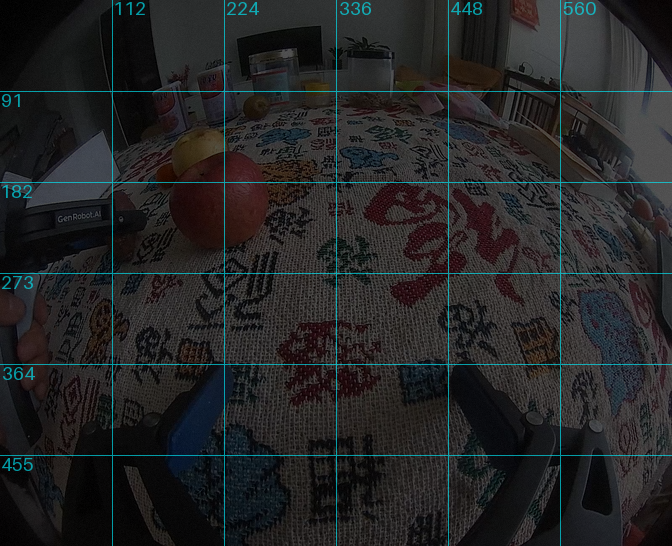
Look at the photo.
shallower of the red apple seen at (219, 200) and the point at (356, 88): The red apple seen at (219, 200)
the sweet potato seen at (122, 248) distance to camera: 15.4 cm
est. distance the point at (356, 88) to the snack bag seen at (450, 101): 16.8 cm
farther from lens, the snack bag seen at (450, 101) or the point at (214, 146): The snack bag seen at (450, 101)
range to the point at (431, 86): 34.0 cm
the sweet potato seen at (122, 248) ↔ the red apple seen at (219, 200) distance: 11.6 cm
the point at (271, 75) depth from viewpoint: 32.2 cm
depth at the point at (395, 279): 14.3 cm
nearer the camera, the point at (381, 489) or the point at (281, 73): The point at (381, 489)
